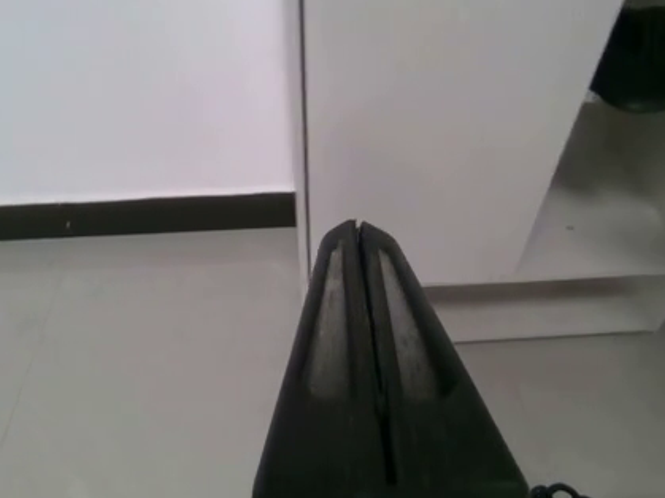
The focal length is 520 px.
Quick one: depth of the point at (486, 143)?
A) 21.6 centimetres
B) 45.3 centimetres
B)
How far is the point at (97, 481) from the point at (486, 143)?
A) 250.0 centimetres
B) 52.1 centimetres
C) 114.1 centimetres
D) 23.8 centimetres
B)
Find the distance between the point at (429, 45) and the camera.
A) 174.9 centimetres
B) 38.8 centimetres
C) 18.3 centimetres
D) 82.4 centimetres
B)
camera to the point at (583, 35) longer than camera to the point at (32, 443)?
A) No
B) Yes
A)
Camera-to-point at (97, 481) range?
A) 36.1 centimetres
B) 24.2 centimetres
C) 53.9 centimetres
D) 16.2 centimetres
C)
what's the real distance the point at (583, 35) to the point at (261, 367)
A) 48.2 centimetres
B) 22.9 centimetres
A)
